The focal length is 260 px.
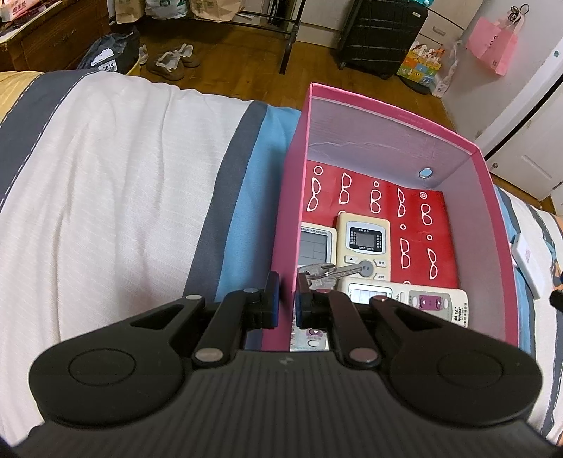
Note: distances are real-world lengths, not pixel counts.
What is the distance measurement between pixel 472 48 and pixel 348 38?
2.432 feet

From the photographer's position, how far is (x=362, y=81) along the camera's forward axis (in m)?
1.23

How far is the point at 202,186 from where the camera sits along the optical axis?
26.5cm

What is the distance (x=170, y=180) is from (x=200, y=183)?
0.03m

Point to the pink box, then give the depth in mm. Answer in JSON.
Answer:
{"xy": [393, 112], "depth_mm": 218}

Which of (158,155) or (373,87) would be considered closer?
(158,155)

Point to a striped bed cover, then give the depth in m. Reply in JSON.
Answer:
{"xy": [122, 176], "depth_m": 0.247}

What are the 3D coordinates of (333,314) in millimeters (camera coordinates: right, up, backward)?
(16, -32, -83)

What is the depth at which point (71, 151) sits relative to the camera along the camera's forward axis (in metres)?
0.24

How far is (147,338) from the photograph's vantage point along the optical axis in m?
0.06

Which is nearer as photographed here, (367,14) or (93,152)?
(93,152)

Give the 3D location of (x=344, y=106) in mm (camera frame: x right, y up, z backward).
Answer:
(55, 101, -220)

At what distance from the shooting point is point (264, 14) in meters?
1.10

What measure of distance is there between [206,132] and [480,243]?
33.8 cm

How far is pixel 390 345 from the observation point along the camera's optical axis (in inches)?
2.65

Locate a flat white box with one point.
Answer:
(527, 260)

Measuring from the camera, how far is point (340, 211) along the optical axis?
0.871 feet

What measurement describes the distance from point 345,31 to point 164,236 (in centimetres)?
137.8

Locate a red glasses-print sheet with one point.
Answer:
[414, 226]

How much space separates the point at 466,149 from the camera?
0.780 feet

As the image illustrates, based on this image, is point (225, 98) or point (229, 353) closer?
point (229, 353)
